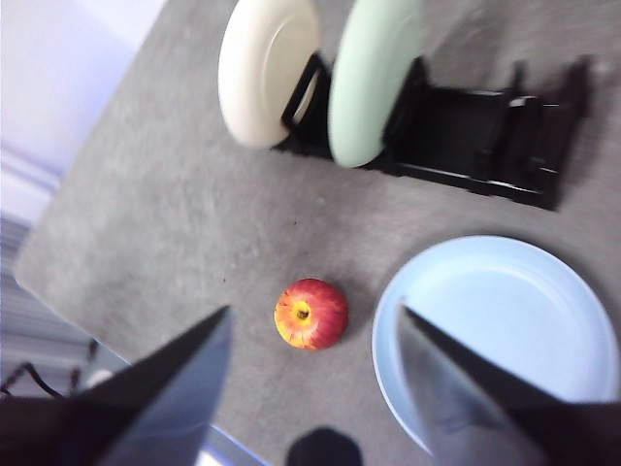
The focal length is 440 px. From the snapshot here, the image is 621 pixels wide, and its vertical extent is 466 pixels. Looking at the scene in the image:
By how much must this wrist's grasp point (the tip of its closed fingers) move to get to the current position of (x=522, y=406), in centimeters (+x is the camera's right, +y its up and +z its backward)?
(3.6, -0.5, 5.7)

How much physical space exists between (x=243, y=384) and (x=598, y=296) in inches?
14.64

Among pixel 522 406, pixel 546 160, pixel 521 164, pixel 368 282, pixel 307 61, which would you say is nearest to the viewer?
pixel 522 406

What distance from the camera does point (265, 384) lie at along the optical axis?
493mm

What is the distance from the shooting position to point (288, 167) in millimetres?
596

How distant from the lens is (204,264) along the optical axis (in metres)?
0.600

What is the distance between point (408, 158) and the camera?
19.68 inches

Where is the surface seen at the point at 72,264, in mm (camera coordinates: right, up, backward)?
(-412, -55, -736)

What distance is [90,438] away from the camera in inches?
2.35

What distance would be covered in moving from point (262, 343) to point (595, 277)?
13.65 inches

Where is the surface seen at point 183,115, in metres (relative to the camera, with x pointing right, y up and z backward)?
(-0.228, 0.198, -0.746)

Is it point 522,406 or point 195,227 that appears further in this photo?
point 195,227

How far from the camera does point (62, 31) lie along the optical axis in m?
1.012

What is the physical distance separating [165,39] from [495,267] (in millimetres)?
771

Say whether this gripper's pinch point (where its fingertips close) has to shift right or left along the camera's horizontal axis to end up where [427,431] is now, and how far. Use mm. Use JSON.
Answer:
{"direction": "right", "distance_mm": 27}

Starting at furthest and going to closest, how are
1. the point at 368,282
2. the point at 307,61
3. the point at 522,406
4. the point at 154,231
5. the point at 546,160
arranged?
the point at 154,231 > the point at 307,61 > the point at 368,282 > the point at 546,160 > the point at 522,406

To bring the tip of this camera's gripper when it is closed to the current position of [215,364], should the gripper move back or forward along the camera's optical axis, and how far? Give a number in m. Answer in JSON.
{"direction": "back", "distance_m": 0.026}

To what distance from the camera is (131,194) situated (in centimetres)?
73.1

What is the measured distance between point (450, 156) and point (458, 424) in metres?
0.429

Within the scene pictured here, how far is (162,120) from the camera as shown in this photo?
0.769m

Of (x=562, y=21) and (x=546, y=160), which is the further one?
(x=562, y=21)

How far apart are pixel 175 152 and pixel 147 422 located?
0.695 metres

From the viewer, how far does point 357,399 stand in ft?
1.447

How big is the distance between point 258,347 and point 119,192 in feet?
1.342

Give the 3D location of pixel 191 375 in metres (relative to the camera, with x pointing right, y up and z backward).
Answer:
(-0.027, -0.030, -0.093)

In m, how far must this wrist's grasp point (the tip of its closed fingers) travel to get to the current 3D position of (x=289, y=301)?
0.315
